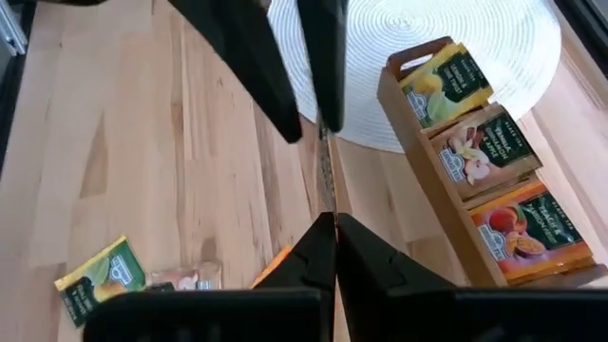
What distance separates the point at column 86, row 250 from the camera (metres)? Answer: About 0.323 metres
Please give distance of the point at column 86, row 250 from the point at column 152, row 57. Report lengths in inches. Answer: About 10.1 inches
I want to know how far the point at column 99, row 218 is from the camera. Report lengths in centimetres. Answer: About 33.6 centimetres
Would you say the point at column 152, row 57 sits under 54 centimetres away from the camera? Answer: Yes
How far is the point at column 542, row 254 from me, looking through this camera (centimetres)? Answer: About 24.2 centimetres
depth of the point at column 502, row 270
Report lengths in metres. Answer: About 0.249 metres
